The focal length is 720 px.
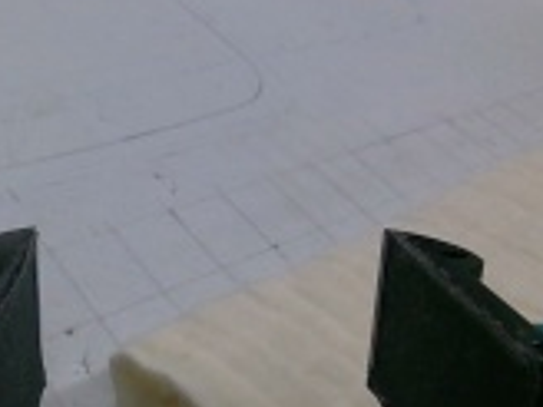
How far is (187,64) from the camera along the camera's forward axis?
26.7 cm

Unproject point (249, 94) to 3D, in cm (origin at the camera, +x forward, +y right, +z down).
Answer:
(26.5, -0.9, -3.9)

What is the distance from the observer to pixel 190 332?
0.14 metres

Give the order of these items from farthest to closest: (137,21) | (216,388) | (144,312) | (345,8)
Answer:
(345,8) > (137,21) > (144,312) > (216,388)

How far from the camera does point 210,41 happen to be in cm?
28.6

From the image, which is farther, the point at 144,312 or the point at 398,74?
the point at 398,74

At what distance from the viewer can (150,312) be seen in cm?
17.1

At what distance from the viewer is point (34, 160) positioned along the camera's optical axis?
199 millimetres

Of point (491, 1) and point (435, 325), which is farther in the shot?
point (491, 1)

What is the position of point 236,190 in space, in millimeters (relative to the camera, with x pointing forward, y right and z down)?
(220, -11, -4)

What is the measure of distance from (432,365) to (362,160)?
6.68 inches

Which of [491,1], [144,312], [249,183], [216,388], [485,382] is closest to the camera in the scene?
[485,382]

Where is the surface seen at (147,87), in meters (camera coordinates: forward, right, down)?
(0.248, -0.043, -0.040)

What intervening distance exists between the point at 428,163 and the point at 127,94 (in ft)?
0.35

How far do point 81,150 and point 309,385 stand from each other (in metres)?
0.11

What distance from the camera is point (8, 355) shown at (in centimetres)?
7.5

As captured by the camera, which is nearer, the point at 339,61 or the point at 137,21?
the point at 137,21

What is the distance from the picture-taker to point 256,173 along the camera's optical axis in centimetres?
22.9

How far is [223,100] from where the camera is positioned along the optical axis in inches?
10.06

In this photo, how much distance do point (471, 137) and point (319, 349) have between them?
166 mm

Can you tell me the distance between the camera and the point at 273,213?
217 mm

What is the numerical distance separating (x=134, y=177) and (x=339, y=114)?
95mm
